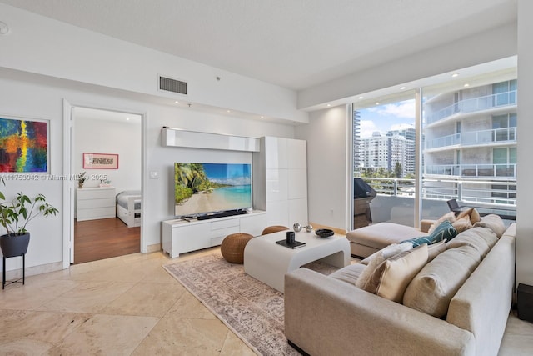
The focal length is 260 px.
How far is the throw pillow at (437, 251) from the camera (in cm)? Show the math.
Edge pixels: (427, 259), (446, 245)
Actual size ≈ 16.7 cm
Apparent size = √((446 − 427)² + (259 − 245)²) = 24 px
Depth = focal length × actual size / apparent size = 260 × 16.7 / 24 = 180.9 cm
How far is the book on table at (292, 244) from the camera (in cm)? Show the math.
Edge pixels: (275, 242), (305, 245)
Actual size ≈ 34.5 cm
Apparent size = √((305 − 275)² + (245 − 242)²) = 30 px
Depth = focal length × actual size / apparent size = 260 × 34.5 / 30 = 299.0 cm
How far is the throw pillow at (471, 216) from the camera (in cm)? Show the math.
Edge pixels: (456, 217), (480, 217)
Actual size ≈ 26.6 cm
Apparent size = 480 − 456 = 24 px
Depth = focal length × actual size / apparent size = 260 × 26.6 / 24 = 288.2 cm
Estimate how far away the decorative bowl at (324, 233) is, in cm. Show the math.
Edge pixels: (315, 233), (334, 233)
Actual size ≈ 24.1 cm
Apparent size = 334 − 315 = 19 px
Depth = focal length × actual size / apparent size = 260 × 24.1 / 19 = 329.8 cm
